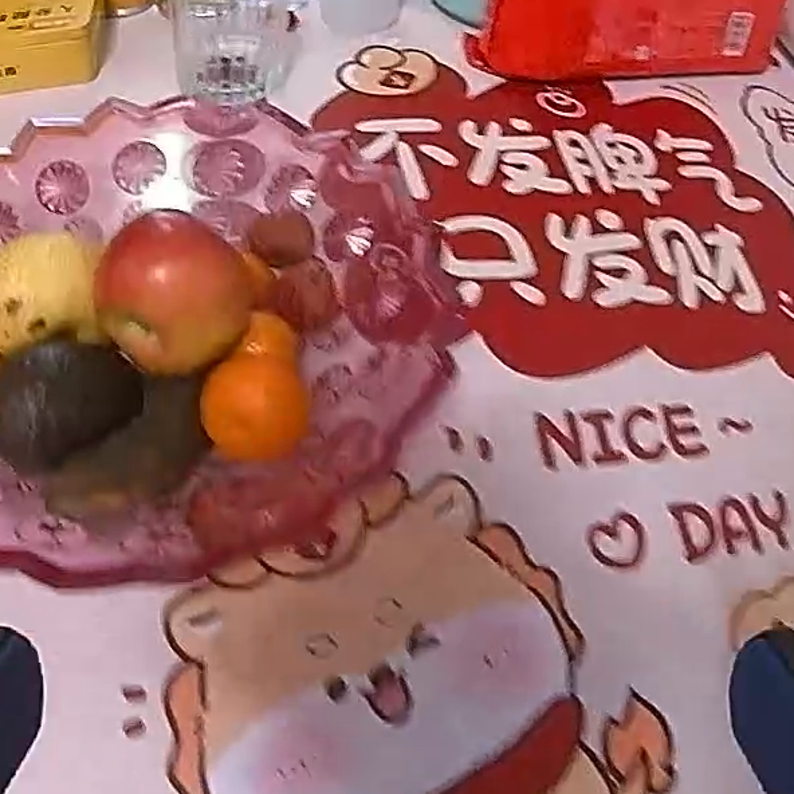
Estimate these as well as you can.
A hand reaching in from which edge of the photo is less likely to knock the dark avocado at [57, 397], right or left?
Right.
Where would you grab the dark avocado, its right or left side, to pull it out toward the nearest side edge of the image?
Left.
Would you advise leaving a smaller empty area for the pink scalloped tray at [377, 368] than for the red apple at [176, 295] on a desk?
No.
